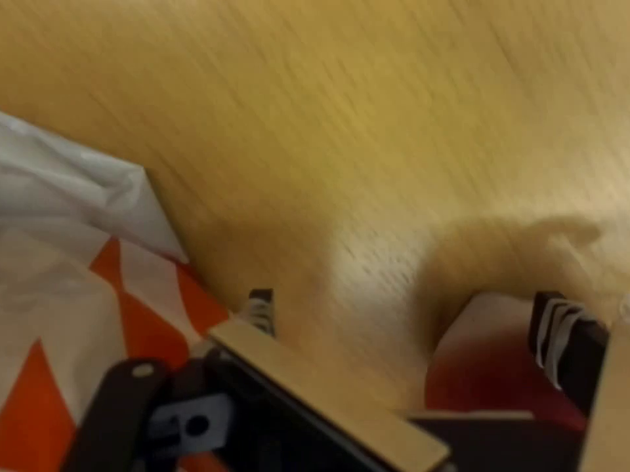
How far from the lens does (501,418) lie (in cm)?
9.4

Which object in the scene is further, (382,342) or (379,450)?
(382,342)

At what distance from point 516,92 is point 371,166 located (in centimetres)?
5.3

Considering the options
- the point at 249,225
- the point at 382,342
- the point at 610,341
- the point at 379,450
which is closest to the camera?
the point at 379,450

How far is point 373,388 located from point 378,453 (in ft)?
0.56

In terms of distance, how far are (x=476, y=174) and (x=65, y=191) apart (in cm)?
15.6

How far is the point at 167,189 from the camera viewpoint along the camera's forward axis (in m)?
0.18

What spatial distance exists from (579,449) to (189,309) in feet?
0.44

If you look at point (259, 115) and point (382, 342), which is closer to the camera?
point (259, 115)

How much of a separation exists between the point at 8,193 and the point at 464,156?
175 mm

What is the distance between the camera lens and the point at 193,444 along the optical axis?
0.11 meters

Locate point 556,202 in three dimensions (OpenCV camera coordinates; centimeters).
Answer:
(9.0, -1.2, 17.9)

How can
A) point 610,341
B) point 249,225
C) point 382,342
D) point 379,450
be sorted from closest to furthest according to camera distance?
point 379,450 < point 610,341 < point 249,225 < point 382,342

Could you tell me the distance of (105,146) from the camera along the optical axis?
179 mm

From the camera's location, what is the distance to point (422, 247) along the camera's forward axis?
19.2cm

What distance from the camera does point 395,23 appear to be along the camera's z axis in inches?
5.94

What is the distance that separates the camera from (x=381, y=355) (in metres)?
0.22

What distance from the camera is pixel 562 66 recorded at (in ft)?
0.51

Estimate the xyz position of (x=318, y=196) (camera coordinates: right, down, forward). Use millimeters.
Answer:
(1, -15, 183)

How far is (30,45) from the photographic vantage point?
0.529 feet

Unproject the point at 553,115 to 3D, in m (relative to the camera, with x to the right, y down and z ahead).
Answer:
(0.080, -0.041, 0.163)

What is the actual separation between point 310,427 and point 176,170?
12.5cm
